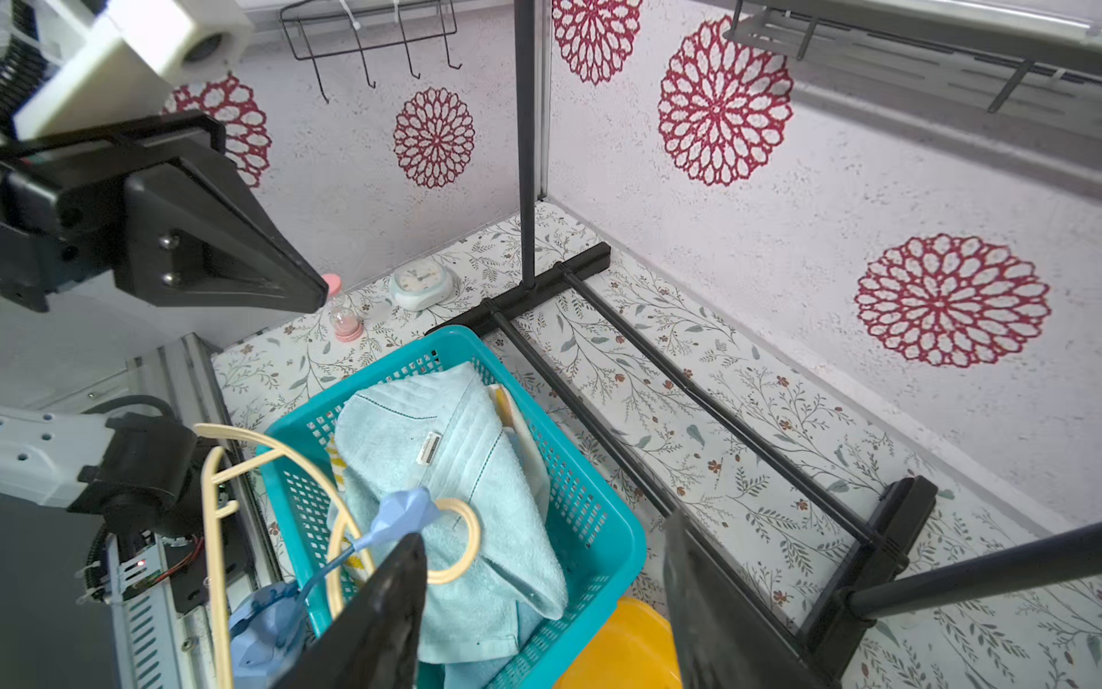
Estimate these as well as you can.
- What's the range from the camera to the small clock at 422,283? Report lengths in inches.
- Estimated at 27.1 inches.
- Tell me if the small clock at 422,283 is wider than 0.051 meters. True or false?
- true
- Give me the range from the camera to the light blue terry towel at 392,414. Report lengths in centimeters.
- The light blue terry towel at 392,414 sits about 44.5 centimeters away.
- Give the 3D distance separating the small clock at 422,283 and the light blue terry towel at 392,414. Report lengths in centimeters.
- About 30.2 centimeters.
